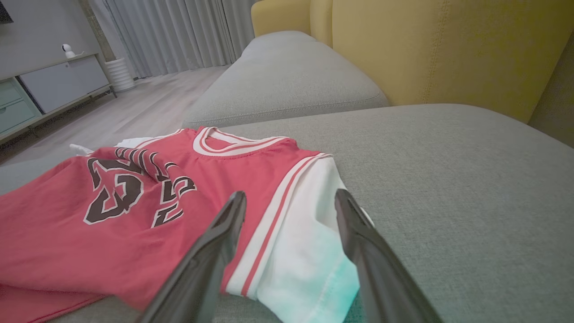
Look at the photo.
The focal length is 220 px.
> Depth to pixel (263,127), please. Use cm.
35.1
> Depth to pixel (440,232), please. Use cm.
16.2
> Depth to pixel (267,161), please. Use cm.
24.5
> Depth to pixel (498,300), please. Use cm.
12.4
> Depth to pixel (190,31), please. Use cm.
305.4
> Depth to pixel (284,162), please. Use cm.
24.0
